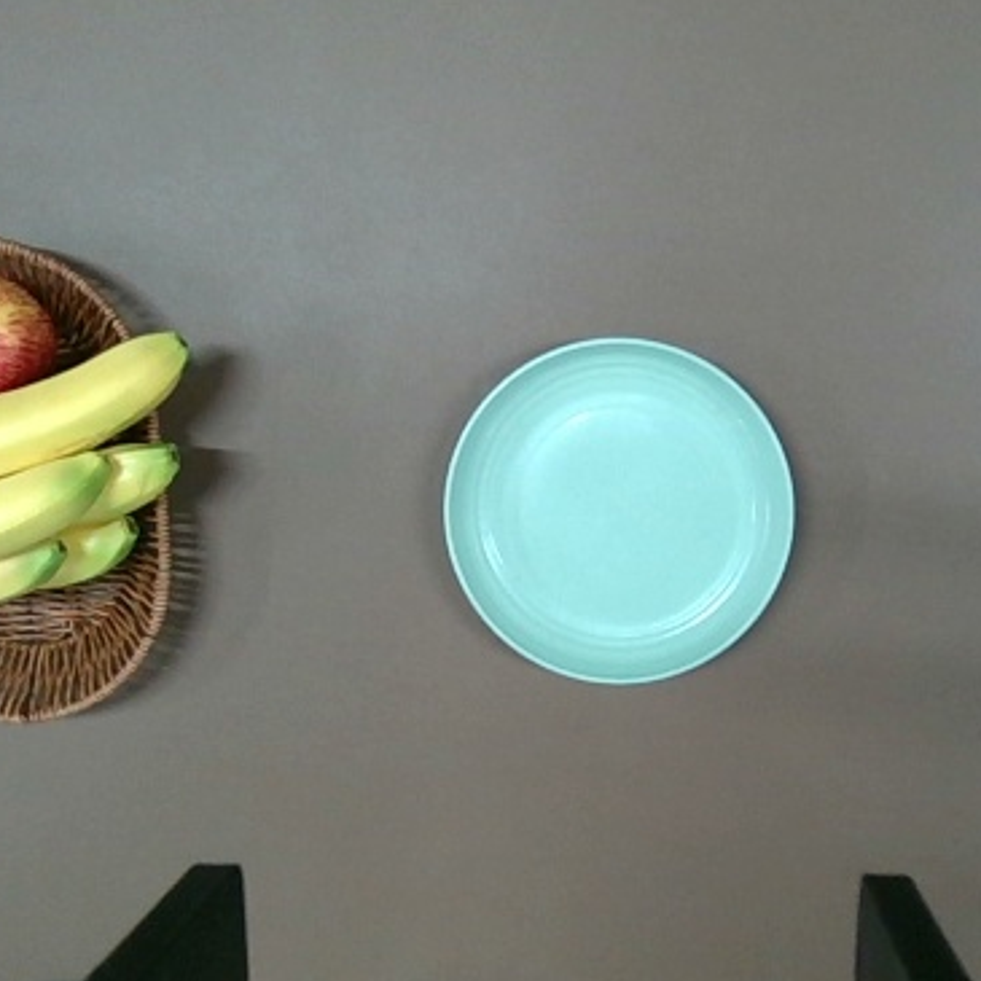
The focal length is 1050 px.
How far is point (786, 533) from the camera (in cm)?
59.7
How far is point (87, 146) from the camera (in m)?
0.58
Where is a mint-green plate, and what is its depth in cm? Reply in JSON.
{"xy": [619, 501], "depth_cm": 60.9}
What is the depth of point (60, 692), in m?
0.62
